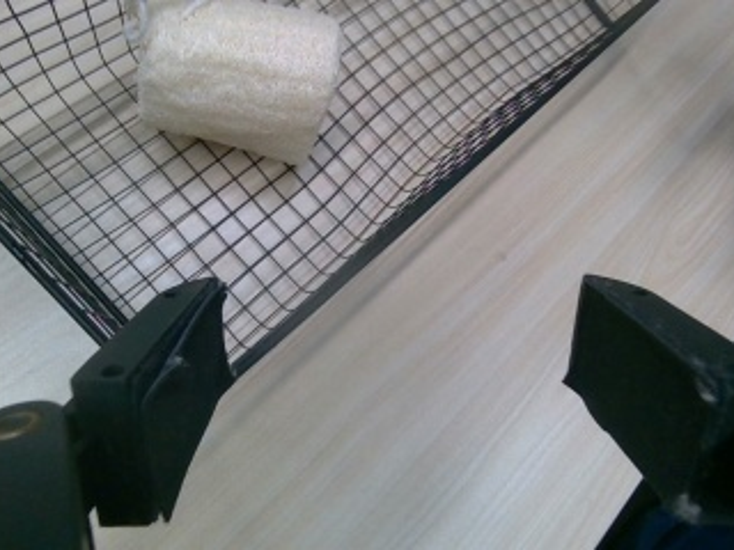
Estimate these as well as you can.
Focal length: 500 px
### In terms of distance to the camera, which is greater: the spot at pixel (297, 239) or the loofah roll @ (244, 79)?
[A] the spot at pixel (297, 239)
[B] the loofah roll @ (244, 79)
A

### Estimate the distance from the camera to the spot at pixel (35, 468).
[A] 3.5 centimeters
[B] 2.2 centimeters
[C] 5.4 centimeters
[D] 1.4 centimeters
C

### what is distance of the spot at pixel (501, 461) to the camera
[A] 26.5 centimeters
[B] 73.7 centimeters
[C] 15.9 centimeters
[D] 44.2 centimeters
A

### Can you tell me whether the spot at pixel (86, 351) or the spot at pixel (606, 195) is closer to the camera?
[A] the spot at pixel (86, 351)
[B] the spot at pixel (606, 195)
A

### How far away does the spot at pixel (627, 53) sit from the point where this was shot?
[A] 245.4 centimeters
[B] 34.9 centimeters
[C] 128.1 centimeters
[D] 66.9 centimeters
B

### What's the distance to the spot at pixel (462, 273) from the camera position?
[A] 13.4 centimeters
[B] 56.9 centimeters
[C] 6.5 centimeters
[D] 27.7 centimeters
D

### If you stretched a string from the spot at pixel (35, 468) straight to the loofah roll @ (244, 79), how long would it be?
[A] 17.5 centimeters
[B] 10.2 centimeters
A

